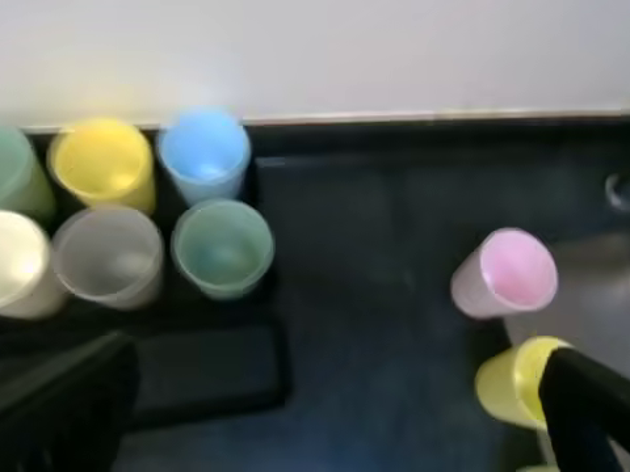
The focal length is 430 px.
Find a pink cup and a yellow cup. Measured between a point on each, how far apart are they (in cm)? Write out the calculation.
Pink cup: at (505, 275), depth ≈ 41.9 cm
Yellow cup: at (100, 151), depth ≈ 35.6 cm
Difference across the image ≈ 38.5 cm
Depth difference = 41.9 - 35.6 = 6.3 cm
Total distance = √(difference across the image² + depth difference²) = √(38.5² + 6.3²) = 39.0 cm
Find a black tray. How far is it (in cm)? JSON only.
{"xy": [211, 342], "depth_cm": 38.5}
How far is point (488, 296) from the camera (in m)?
0.377
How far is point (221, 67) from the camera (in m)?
0.348
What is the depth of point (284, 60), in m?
0.353
